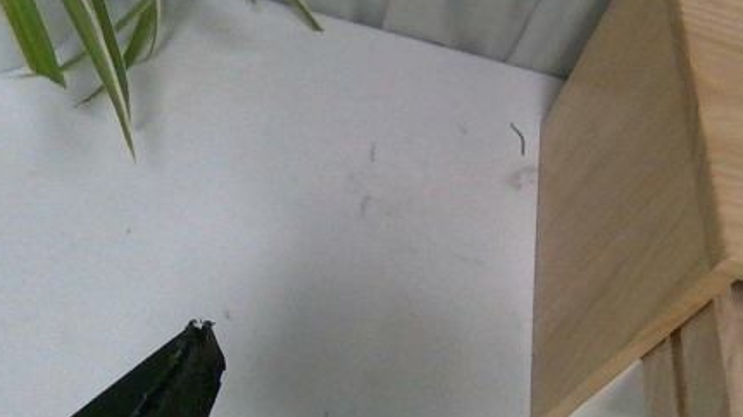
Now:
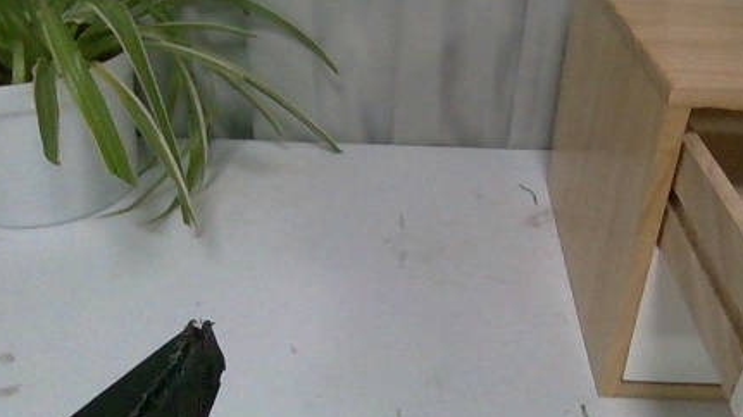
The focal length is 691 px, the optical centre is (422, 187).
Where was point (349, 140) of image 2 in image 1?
[333, 13]
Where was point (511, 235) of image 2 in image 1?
[486, 193]
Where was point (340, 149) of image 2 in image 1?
[321, 25]
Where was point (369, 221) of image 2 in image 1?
[336, 143]
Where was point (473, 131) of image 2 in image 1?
[475, 38]
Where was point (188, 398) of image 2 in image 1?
on the gripper
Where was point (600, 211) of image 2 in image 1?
[590, 258]
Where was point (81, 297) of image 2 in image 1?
out of view
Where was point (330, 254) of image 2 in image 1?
[285, 183]
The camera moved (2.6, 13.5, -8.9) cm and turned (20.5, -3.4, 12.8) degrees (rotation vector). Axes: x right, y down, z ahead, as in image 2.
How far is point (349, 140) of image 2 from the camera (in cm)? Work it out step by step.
Match in image 1: (333, 13)
Lens distortion: small
With the camera's turn undone = (333, 13) rotated by (-20.5, 3.4, -12.8) degrees = (368, 281)
Disparity in y = 281 - 140 = 141 px
Pixels from centre = 281 - 187 = 94 px
Depth = (focal length * move down - pixels from centre * move ahead) / disparity = (691 * 13.5 - 94 * (-8.9)) / 141 = (9328.5 - (-836.6)) / 141 = 10165.1 / 141 = 72.1 cm
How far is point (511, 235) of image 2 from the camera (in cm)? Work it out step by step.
Match in image 1: (486, 193)
Lens distortion: small
With the camera's turn undone = (486, 193) rotated by (-20.5, 3.4, -12.8) degrees = (562, 430)
Disparity in y = 430 - 235 = 195 px
Pixels from centre = 430 - 187 = 243 px
Depth = (focal length * move down - pixels from centre * move ahead) / disparity = (691 * 13.5 - 243 * (-8.9)) / 195 = (9328.5 - (-2162.7)) / 195 = 11491.2 / 195 = 58.9 cm
